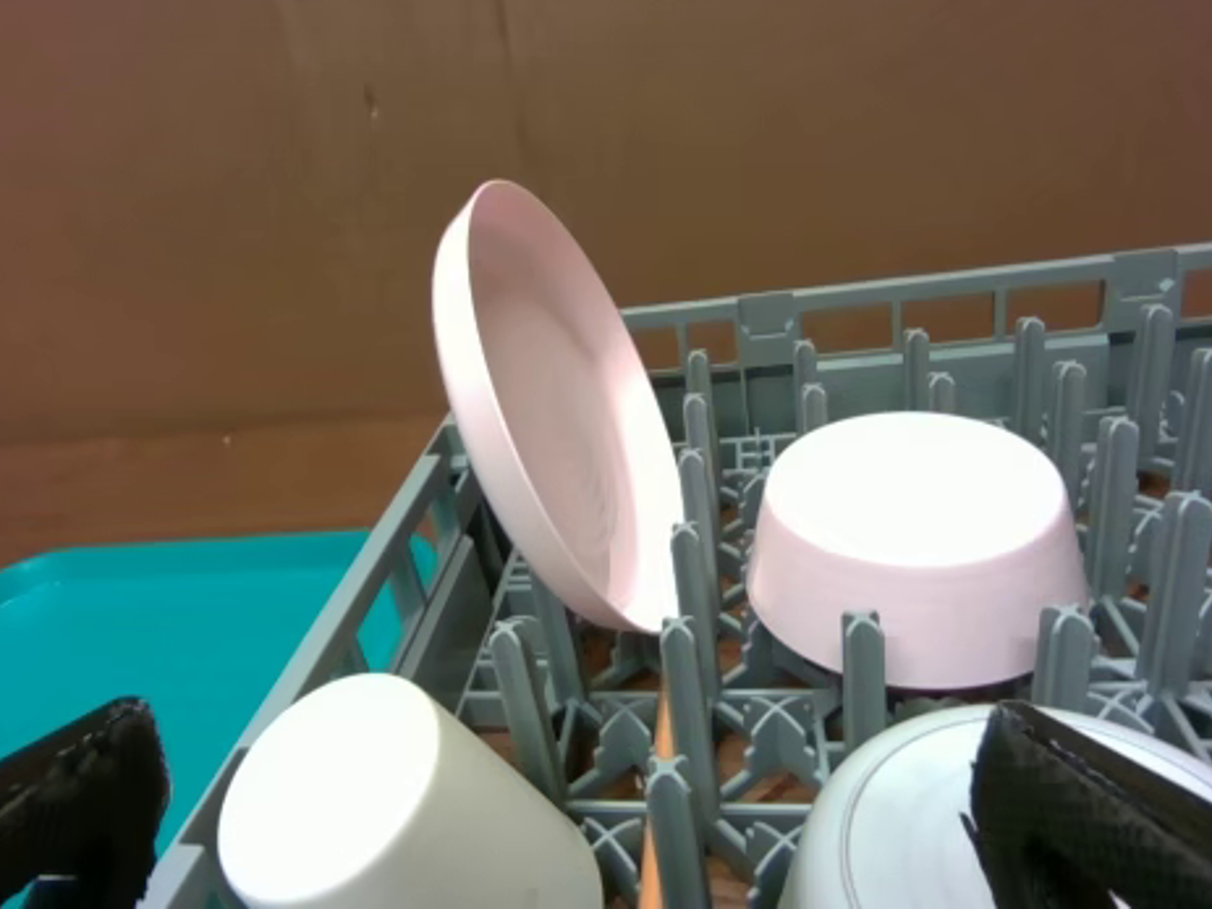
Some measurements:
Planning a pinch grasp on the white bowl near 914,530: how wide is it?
10.2 cm
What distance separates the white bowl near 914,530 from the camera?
26.3 cm
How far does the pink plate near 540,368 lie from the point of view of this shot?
35.1 cm
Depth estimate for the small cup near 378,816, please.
17.5 cm
